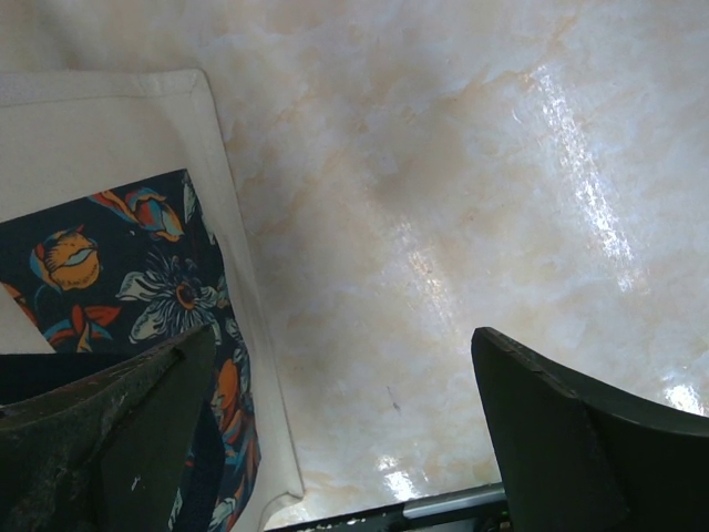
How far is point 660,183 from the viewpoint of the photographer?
227mm

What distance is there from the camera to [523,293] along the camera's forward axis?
267 millimetres

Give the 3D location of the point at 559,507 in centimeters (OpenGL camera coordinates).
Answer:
(4.2, -4.9, -8.9)

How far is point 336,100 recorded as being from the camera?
255 mm

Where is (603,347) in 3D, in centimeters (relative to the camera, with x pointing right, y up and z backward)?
(15.3, -4.8, -26.6)

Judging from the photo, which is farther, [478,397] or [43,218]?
[478,397]

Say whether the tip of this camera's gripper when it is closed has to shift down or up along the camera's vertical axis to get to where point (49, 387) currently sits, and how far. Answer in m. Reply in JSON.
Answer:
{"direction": "down", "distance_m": 0.020}

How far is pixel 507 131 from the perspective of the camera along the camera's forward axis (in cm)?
23.7

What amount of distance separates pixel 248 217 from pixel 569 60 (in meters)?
0.210

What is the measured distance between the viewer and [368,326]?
0.993 ft

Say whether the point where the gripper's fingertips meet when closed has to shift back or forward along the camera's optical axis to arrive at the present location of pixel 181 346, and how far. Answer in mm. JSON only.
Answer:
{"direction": "back", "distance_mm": 30}

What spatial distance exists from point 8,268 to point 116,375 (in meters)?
0.093

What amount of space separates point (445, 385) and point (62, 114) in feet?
0.885

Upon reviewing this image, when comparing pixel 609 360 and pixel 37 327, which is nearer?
pixel 37 327

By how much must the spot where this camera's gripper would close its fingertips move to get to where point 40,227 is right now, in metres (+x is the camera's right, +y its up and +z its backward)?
(-0.119, 0.037, -0.019)

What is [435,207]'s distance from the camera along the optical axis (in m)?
0.262

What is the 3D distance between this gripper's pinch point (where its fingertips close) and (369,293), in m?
0.145

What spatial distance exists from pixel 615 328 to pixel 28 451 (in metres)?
0.285

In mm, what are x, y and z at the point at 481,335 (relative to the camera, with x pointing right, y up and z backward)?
(41, -21, -140)

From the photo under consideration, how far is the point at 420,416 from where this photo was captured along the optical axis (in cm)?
31.8

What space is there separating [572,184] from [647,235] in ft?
0.165

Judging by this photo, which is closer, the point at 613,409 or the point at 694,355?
the point at 613,409

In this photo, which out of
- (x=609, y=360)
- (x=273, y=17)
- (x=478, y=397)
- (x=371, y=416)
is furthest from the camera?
(x=371, y=416)

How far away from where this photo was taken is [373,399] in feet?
1.059

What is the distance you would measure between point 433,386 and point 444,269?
0.288 ft

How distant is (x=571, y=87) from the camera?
0.223m

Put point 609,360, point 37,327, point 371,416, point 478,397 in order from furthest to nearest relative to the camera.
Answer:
point 371,416, point 478,397, point 609,360, point 37,327
